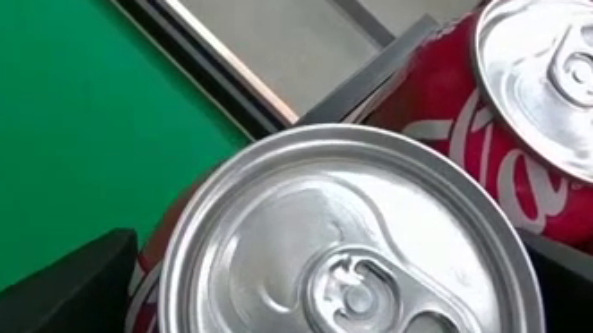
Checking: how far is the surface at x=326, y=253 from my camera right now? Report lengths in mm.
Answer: The surface at x=326, y=253 sits about 82 millimeters away.
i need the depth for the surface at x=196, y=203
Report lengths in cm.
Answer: Estimated at 8.2 centimeters.
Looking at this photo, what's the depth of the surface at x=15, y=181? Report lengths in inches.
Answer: 13.8 inches or so.
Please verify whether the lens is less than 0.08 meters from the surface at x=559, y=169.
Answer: no
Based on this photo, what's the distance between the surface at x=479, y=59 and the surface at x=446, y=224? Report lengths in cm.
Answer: I get 5.3 centimeters.
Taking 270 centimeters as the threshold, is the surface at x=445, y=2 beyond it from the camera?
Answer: no
